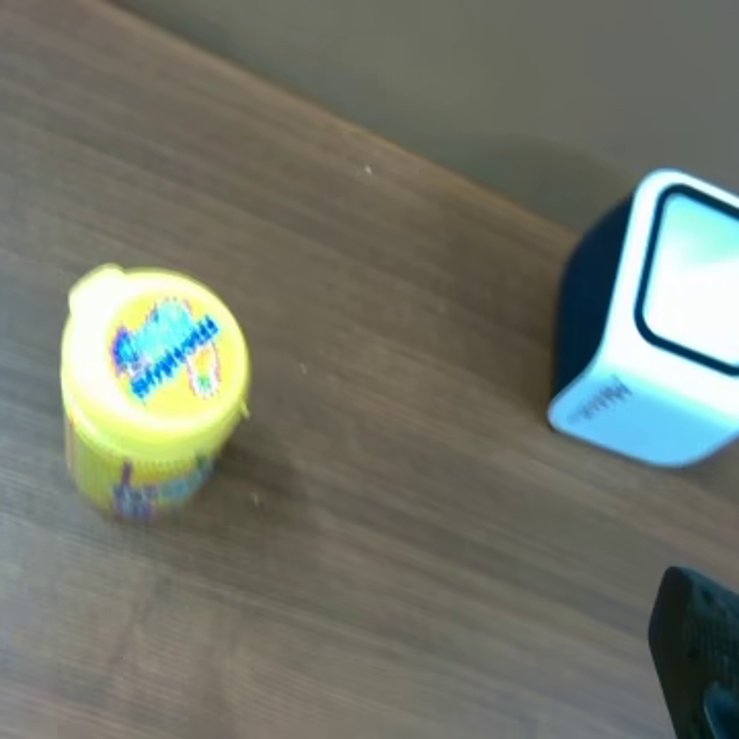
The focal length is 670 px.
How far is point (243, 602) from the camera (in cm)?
26.1
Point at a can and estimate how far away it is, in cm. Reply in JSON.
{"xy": [152, 345], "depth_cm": 18.7}
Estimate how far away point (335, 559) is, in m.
0.280
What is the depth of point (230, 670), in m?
0.249
